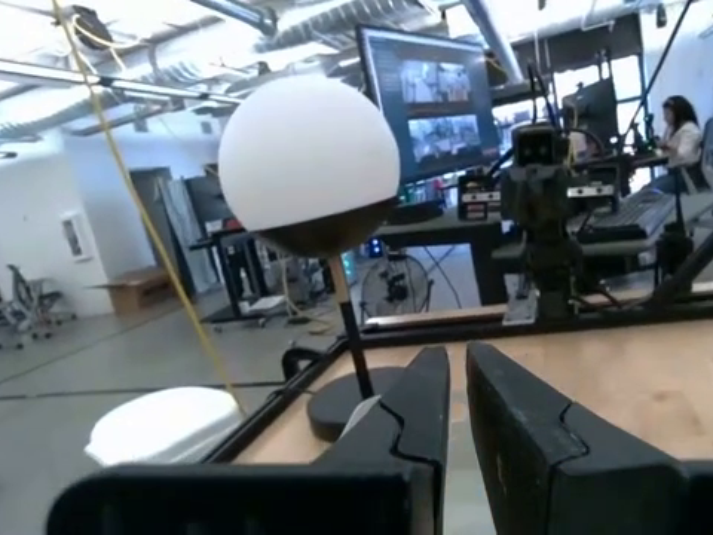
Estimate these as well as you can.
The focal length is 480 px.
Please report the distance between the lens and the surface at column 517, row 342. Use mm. 703mm
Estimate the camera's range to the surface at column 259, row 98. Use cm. 49.4cm
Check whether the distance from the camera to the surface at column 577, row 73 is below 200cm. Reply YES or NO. NO
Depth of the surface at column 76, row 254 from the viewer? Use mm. 6123mm
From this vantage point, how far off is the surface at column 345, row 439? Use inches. 2.5in
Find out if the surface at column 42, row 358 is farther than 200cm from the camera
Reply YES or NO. YES
